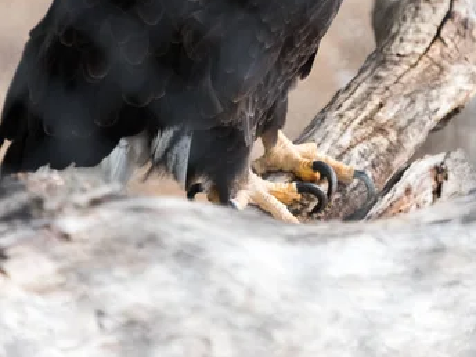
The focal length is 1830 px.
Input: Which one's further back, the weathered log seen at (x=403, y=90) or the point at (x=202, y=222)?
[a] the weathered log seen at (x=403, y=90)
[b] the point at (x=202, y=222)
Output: a
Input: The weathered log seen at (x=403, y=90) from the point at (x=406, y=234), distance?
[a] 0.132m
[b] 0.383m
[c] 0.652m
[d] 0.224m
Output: c
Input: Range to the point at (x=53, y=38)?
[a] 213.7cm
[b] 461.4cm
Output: a
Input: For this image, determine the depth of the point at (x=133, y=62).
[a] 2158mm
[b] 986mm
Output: a
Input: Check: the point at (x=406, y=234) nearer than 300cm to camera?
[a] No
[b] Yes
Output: b
